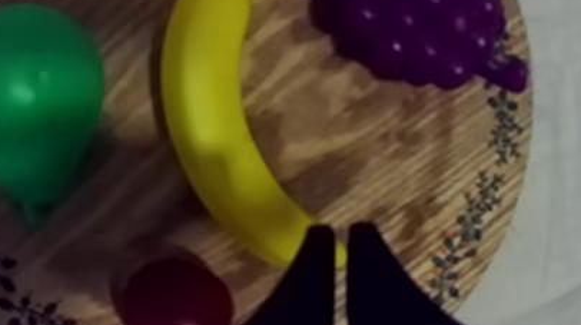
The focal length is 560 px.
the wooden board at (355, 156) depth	28.4 cm.
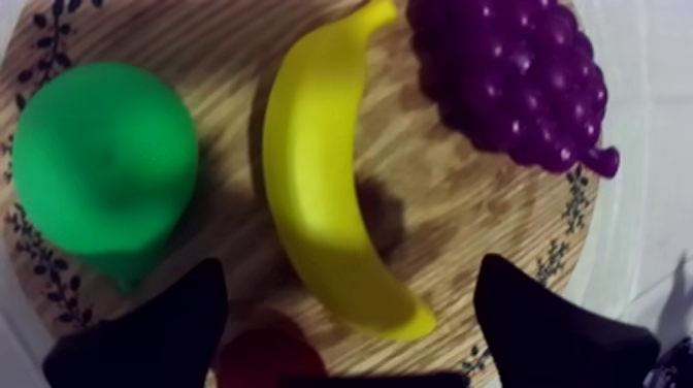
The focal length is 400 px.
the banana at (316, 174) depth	14.8 cm.
